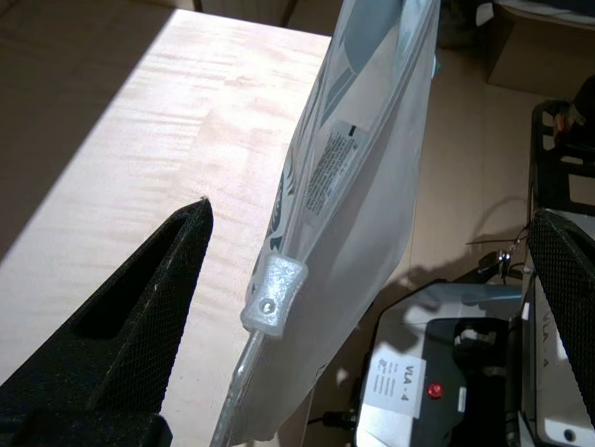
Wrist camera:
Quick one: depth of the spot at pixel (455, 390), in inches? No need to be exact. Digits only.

29

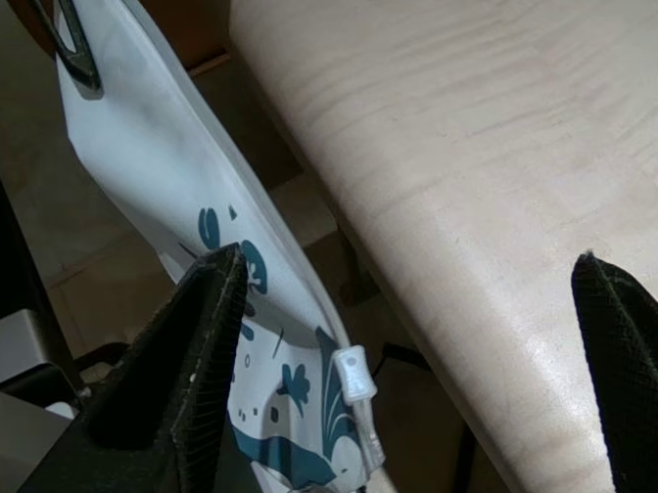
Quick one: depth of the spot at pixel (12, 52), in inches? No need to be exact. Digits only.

59

